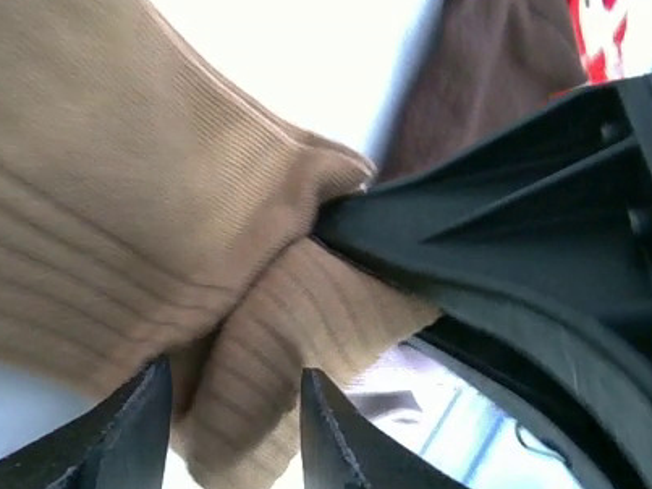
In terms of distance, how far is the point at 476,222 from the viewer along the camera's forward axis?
0.147 meters

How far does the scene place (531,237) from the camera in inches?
5.54

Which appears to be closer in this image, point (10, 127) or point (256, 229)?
point (10, 127)

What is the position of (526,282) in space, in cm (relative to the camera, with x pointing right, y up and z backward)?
(4.0, -0.8, -13.1)

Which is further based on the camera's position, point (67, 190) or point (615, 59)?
point (615, 59)

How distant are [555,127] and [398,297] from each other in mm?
53

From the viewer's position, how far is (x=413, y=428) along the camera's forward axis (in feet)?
0.938

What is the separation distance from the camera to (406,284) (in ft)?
0.489

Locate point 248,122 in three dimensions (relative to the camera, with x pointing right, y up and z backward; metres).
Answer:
(-0.019, 0.029, -0.152)

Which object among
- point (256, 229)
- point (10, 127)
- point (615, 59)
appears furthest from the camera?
point (615, 59)

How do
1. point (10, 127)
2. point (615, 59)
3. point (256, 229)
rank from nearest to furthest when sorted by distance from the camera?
point (10, 127) → point (256, 229) → point (615, 59)

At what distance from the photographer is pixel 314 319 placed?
0.504 ft

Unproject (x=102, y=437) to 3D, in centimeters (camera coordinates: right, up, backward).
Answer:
(-3.4, -2.9, -9.1)

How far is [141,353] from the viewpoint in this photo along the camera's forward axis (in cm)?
14.8

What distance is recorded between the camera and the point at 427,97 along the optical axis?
0.691 ft

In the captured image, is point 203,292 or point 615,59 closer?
point 203,292

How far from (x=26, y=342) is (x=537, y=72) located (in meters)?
0.213

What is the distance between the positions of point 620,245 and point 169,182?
9.4cm

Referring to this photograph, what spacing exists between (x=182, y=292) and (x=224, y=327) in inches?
0.62

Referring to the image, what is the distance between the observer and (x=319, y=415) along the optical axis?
110mm

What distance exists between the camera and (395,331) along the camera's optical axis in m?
0.160

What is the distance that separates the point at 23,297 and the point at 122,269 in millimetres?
23

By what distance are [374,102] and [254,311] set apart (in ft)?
0.271
